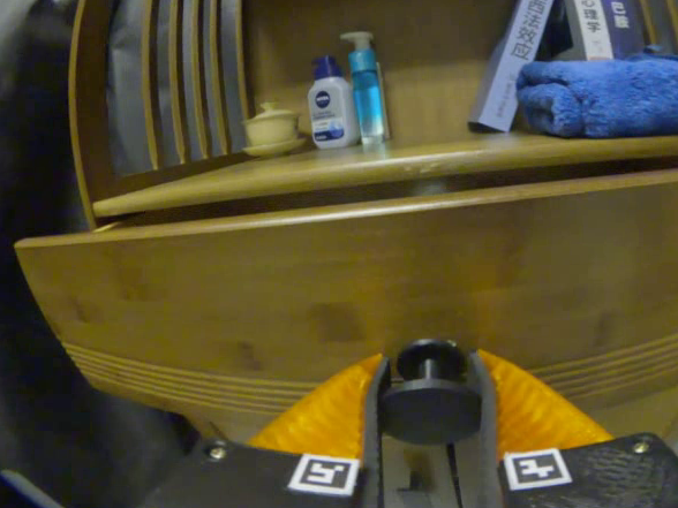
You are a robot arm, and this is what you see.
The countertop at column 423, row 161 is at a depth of 20.0 centimeters.
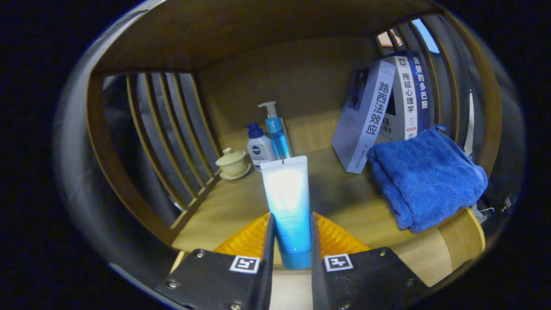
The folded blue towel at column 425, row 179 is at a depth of 13.4 centimeters.
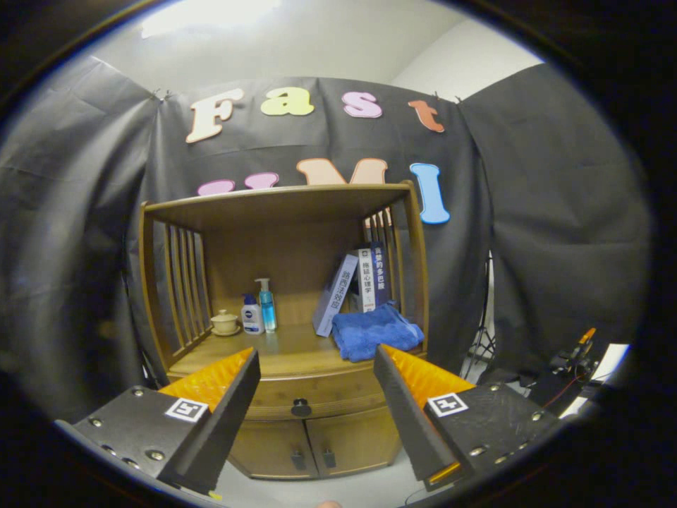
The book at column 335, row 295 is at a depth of 59.8 centimeters.
